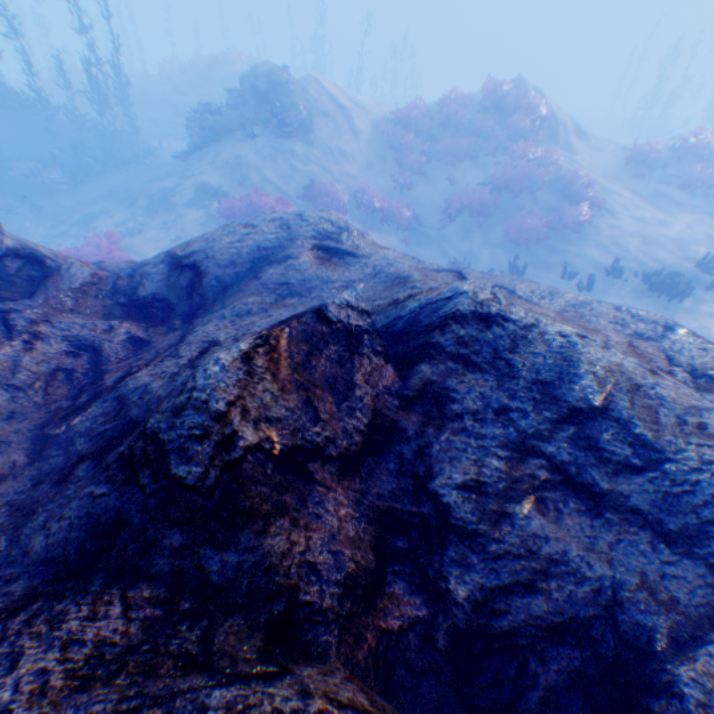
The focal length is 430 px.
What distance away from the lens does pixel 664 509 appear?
3249 mm

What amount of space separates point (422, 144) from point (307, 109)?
16.5ft

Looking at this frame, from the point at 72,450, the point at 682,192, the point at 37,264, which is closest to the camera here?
the point at 72,450

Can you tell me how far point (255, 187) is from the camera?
51.5 feet

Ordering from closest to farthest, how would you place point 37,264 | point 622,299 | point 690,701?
point 690,701 < point 37,264 < point 622,299

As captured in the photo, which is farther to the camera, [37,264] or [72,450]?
[37,264]

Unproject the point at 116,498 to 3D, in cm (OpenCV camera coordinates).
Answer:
(-139, 82, 249)

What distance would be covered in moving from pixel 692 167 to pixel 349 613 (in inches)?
849

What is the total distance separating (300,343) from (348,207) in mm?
13816

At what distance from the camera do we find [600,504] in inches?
130

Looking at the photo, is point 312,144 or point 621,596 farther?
point 312,144

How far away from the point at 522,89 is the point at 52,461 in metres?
20.6

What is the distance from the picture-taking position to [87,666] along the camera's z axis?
1878mm

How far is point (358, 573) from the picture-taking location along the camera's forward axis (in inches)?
112

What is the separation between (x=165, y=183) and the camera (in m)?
16.9

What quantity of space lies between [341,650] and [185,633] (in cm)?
90

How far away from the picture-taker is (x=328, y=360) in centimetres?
303

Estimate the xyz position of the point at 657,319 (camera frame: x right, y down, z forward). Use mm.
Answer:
(4049, -515, 5705)

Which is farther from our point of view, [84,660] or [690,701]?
[690,701]

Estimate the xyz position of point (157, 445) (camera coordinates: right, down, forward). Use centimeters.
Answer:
(-113, 50, 244)

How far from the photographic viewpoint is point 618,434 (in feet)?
11.6

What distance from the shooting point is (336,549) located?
2.82 meters

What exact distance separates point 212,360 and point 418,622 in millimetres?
2133
